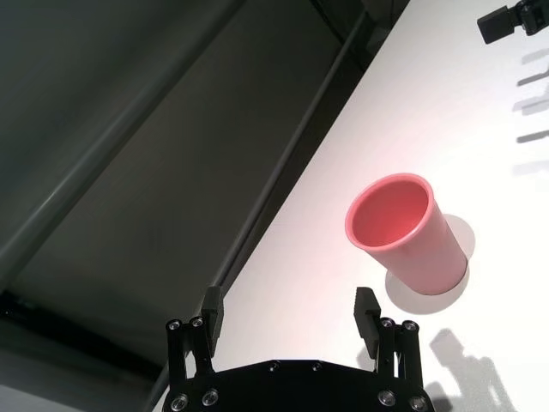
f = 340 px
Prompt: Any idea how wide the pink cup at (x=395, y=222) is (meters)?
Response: Approximately 0.056 m.

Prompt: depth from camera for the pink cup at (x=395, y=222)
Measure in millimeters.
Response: Approximately 281 mm.

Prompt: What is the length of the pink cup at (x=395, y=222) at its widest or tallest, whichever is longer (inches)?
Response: Approximately 3.8 in.

